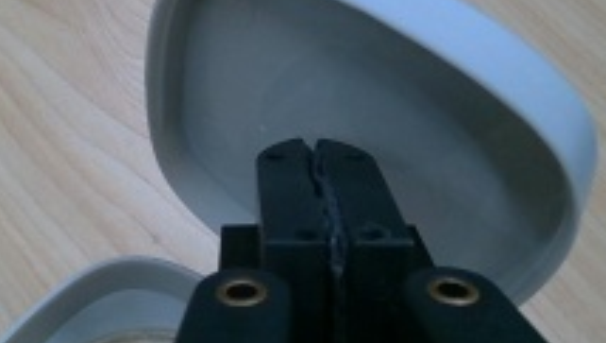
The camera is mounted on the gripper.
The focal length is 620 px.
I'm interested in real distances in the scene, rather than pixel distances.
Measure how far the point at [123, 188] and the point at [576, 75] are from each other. 9.8 inches
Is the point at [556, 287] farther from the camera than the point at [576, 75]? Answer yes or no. no
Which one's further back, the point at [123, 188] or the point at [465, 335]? the point at [123, 188]
